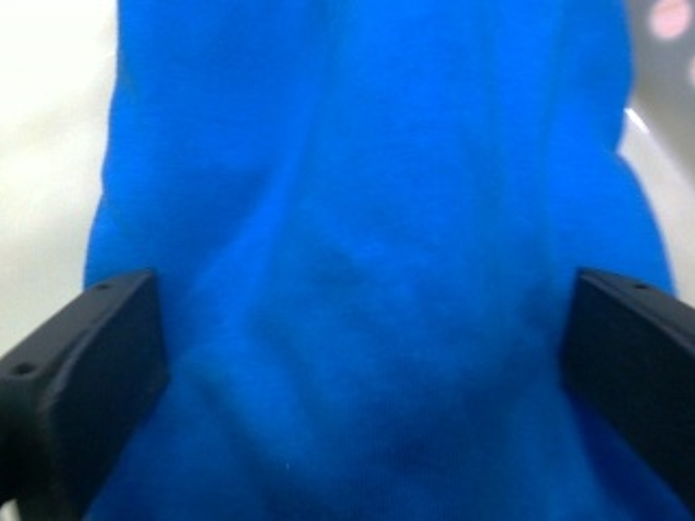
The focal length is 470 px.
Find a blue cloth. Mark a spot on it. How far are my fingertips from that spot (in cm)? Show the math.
Where the fingertips would meet: at (355, 291), depth ≈ 11.4 cm
Blue cloth: at (376, 218), depth ≈ 7.8 cm
Ahead = object depth − fingertip depth = 7.8 − 11.4 = -3.6 cm
Right of the fingertips ≈ 0.1 cm
Down from the fingertips ≈ -1.5 cm
Distance = √(ahead² + right² + down²) = √((-3.6)² + 0.1² + (-1.5)²) = 3.9 cm
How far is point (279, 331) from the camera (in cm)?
7.8
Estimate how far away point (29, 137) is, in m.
0.117
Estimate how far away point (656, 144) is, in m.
0.116
